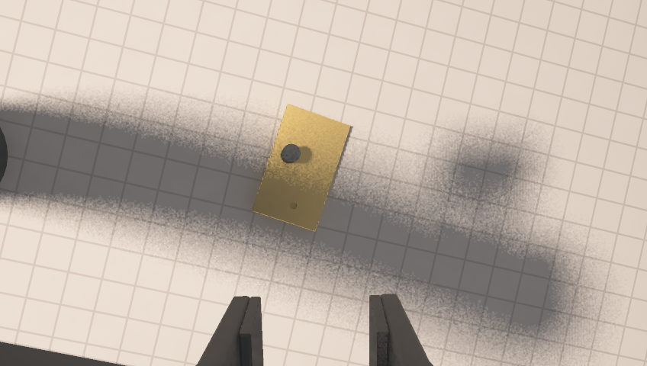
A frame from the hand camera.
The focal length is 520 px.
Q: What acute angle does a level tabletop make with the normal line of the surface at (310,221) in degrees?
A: 90
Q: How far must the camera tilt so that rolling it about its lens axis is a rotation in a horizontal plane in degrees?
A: 6
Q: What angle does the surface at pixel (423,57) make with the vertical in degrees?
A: 90
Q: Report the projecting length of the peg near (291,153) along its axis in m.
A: 0.04
